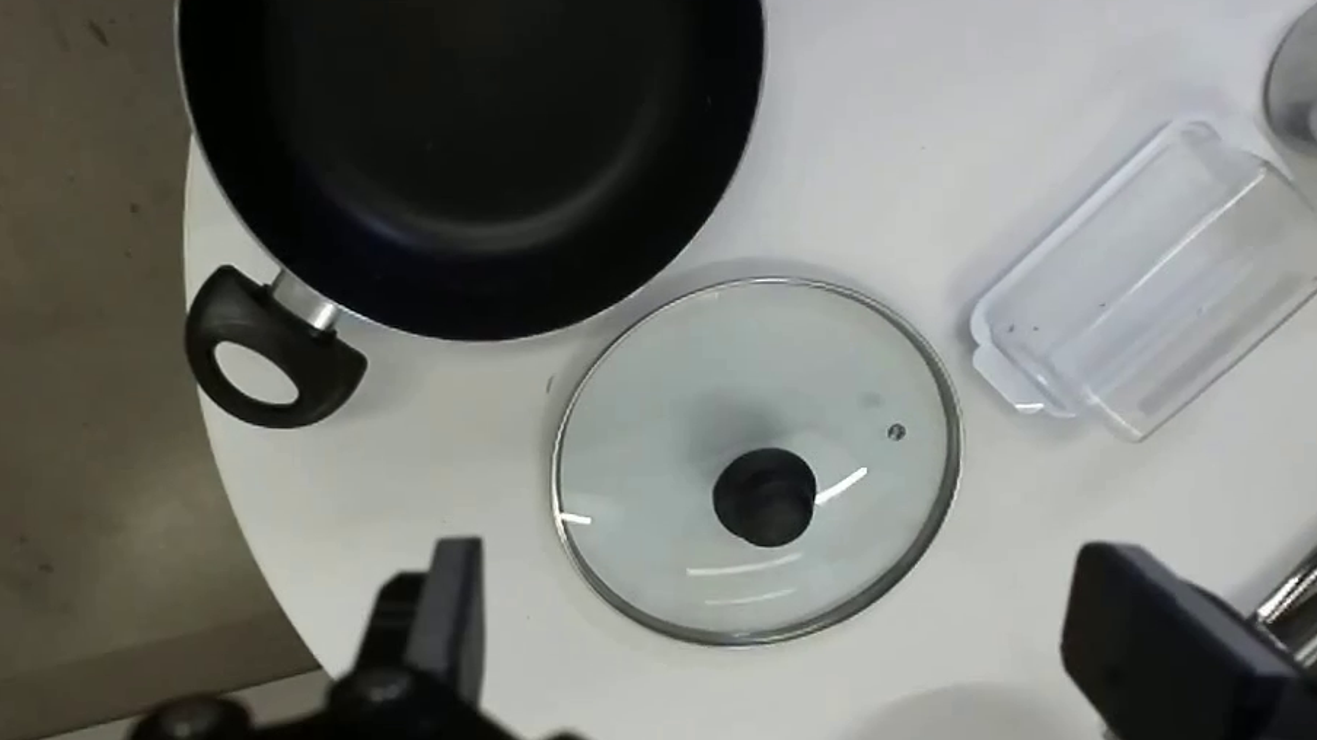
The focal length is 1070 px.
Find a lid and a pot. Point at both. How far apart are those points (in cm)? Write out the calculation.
Lid: pixel (656, 414), depth: about 63.1 cm
Pot: pixel (466, 107), depth: about 55.7 cm
Difference in the image plane: about 18.9 cm
Depth difference = 63.1 - 55.7 = 7.4 cm
Straight-line distance = sqrt(difference in the image plane^2 + depth difference^2) = sqrt(18.9^2 + 7.4^2) = 20.3 cm
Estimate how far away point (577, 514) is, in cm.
65.9
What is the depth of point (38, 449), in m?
1.396
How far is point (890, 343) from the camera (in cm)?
61.5
